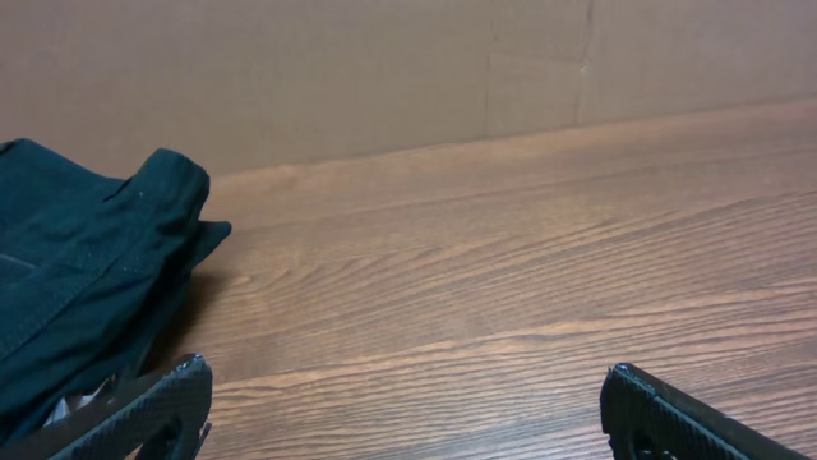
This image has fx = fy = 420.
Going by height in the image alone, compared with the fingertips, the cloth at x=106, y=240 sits higher.
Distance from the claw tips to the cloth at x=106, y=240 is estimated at 252 millimetres.
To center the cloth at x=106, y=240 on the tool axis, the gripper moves 190 millimetres left and 47 millimetres down.
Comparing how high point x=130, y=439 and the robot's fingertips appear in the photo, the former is lower.
